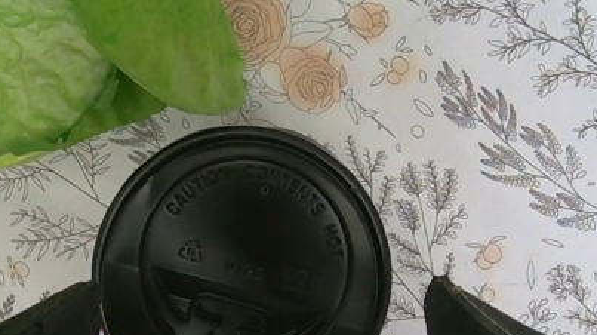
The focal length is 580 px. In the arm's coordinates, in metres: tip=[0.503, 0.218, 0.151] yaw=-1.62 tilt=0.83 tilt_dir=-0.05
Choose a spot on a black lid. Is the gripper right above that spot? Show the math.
Black lid: at (245, 272)
Where the gripper would land: (262, 284)
Offset right in the image ~ -0.005 m
Offset up in the image ~ 0.004 m
Image right, in the arm's axes = (cos(yaw), sin(yaw)) = (cos(-1.62), sin(-1.62)) = (-0.049, -0.999)
Image up, in the arm's axes = (-sin(yaw), cos(yaw)) = (0.999, -0.049)
Move = offset right * image right + offset up * image up = -0.005 * (-0.049, -0.999) + 0.004 * (0.999, -0.049) = (0.004, 0.005) m
Goal = tip + move = (0.503, 0.218) + (0.004, 0.005) = (0.507, 0.223) m
Length of the move = sqrt(0.004**2 + 0.005**2) = 0.006 m
Lined up (within 0.02 m)? 0.006 < 0.02, so yes
